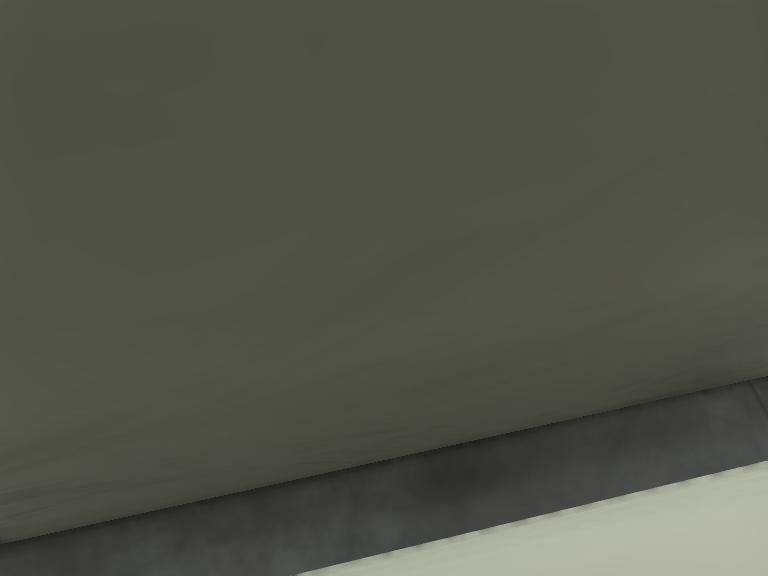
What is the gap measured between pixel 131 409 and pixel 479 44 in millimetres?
418

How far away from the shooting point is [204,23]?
159 millimetres

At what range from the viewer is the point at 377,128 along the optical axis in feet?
0.704

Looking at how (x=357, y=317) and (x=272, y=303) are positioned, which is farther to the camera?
(x=357, y=317)

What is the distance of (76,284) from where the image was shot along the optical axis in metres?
0.267

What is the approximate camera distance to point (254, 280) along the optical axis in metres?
0.302

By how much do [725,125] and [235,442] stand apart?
1.921 feet

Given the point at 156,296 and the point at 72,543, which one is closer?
the point at 156,296

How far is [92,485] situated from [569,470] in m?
0.829

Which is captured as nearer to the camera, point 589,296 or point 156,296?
point 156,296

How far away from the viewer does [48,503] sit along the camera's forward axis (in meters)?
0.709

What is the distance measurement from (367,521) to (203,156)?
89.4cm

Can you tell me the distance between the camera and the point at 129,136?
0.627 ft

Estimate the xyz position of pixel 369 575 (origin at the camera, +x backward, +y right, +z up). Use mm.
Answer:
(-103, -3, -58)

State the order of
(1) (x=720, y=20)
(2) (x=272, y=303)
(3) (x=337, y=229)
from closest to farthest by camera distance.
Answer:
(1) (x=720, y=20) < (3) (x=337, y=229) < (2) (x=272, y=303)

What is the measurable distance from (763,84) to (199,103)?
0.844 ft

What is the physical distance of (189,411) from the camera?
488 mm

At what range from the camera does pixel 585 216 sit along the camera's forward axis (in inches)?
12.53

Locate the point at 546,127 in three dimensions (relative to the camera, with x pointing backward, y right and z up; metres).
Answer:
(-0.237, 0.076, 0.075)

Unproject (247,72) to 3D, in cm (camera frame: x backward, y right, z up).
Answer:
(-17.8, -4.8, 7.6)

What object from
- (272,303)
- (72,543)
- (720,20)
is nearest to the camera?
(720,20)

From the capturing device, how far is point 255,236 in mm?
263

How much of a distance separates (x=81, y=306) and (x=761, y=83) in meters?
0.370
